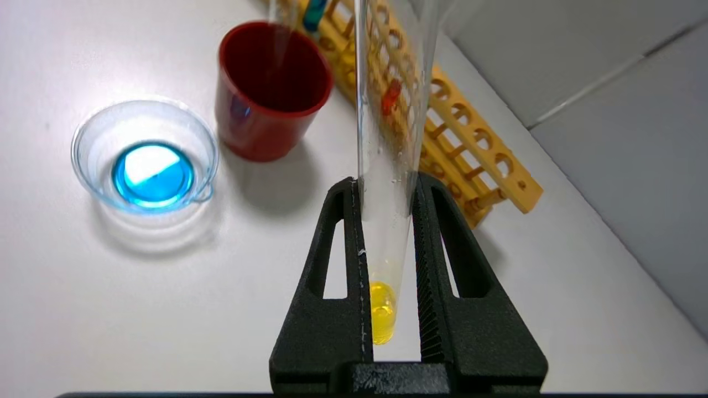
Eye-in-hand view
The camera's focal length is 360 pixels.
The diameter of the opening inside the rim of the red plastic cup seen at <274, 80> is 7 centimetres.
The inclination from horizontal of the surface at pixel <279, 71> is 81°.
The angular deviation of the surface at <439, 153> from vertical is 88°.
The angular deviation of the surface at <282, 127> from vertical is 7°.
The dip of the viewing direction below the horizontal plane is 58°.
